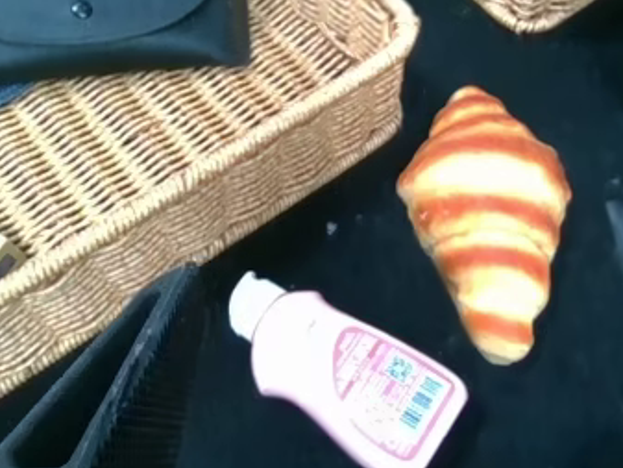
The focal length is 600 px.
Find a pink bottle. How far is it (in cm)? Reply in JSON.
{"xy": [374, 391], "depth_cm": 25.0}
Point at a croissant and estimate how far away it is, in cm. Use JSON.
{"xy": [485, 193], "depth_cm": 27.6}
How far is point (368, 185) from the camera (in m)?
0.324
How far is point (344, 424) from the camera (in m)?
0.248
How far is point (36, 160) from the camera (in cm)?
31.0
